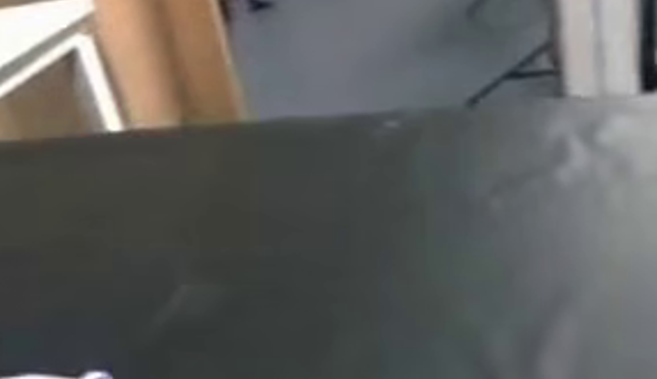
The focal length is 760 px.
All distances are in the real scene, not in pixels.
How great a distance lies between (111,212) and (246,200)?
0.107 m

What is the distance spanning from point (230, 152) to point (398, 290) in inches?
9.51

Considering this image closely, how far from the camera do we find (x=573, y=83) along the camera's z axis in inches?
49.03

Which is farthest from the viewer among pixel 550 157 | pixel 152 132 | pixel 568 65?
pixel 568 65

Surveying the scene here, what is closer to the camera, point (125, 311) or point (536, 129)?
point (125, 311)

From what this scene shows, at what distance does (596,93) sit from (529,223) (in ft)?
2.908

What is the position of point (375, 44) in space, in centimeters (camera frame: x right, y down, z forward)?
(20.0, -60.7, 325.1)

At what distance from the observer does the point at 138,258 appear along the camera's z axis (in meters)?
0.488

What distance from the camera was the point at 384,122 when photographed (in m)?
0.589

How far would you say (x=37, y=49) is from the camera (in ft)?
3.839

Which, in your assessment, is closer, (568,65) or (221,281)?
(221,281)

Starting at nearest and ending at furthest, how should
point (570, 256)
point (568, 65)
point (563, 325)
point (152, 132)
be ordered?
1. point (563, 325)
2. point (570, 256)
3. point (152, 132)
4. point (568, 65)

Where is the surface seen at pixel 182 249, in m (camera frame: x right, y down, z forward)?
(-0.094, 0.039, 0.488)

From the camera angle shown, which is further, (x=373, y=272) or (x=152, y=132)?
(x=152, y=132)

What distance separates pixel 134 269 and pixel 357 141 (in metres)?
0.193

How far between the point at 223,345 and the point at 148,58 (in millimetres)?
2128

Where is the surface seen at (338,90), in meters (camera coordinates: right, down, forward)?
(0.039, -0.369, 2.897)

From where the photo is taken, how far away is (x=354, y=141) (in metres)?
0.571

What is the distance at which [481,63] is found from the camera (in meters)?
2.843

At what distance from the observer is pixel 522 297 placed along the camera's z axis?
1.243ft

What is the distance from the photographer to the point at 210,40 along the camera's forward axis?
7.618 ft

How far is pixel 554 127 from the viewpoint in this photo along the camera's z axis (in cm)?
52.5

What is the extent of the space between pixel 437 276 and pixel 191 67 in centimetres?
221.0
